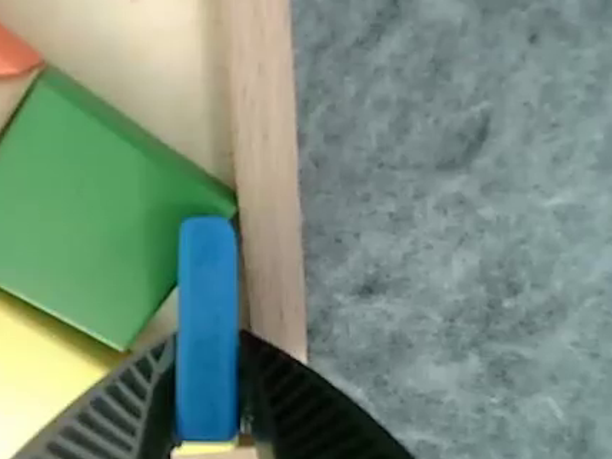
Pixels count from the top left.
The distance from the camera to the square wooden tray near (265, 96) is 10 centimetres.
The grey felted worktop near (525, 210) sits 12 centimetres from the camera.
From the camera's viewpoint, the closer of the surface at (363, 436) and the surface at (412, 246) is the surface at (363, 436).
Along the optical axis, the surface at (449, 123) lies beyond the surface at (53, 433) by 2 centimetres.
In the depth comparison of the surface at (255, 268) and the surface at (522, 421), the closer one is the surface at (255, 268).
